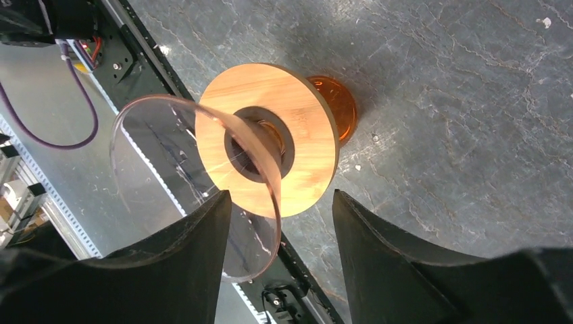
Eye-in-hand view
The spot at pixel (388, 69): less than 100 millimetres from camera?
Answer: Nope
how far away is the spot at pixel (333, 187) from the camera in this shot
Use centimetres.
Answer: About 36.4 centimetres
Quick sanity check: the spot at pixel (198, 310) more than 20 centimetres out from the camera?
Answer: Nope
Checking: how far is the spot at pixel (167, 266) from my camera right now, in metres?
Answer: About 0.068 metres
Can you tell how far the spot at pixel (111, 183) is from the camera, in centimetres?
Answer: About 56.3 centimetres
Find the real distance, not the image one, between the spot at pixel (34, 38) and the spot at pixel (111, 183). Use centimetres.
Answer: About 28.8 centimetres
